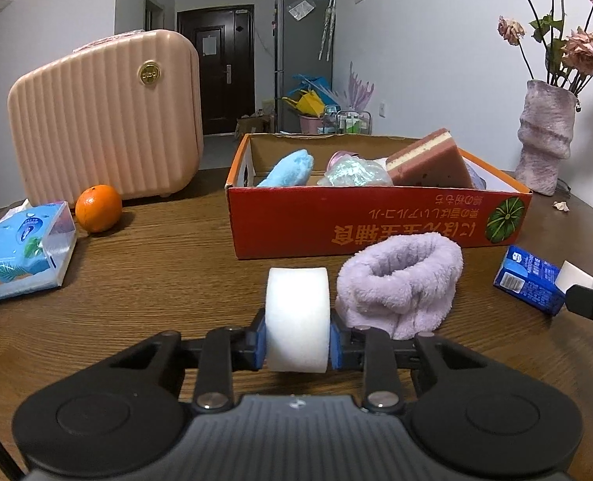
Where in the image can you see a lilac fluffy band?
(398, 282)

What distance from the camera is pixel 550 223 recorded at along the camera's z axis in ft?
1.124

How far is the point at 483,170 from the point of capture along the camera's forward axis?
334mm

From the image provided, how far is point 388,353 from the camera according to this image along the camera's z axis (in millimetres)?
85

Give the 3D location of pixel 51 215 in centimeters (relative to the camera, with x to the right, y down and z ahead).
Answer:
(-25.7, -2.7, 22.6)

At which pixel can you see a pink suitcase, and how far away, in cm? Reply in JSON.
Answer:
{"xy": [104, 113], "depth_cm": 28.8}

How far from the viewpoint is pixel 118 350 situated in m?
0.167

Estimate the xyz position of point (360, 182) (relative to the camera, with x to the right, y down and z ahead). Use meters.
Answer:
(0.053, -0.048, 0.234)

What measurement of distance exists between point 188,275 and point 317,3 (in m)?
3.006

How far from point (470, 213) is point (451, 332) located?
13.0 centimetres

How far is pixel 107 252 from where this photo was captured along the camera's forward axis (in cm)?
26.8

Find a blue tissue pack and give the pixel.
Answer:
[26,247]

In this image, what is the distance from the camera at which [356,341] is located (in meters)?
0.106

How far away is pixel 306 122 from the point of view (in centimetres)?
245.2

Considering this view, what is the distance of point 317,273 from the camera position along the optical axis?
0.144m

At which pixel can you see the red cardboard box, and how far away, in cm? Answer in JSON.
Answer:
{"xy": [379, 220], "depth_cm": 24.6}

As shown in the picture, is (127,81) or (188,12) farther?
(188,12)

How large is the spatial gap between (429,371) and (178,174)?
36.5 cm

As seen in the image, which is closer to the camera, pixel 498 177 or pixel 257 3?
pixel 498 177

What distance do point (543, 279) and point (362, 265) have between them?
0.585 feet

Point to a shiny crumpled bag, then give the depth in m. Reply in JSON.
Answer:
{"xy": [353, 173], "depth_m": 0.235}

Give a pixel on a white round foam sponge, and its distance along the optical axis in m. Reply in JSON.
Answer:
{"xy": [297, 318], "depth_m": 0.127}

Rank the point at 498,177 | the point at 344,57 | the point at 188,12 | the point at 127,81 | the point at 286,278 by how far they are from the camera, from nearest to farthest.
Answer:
the point at 286,278
the point at 127,81
the point at 498,177
the point at 344,57
the point at 188,12
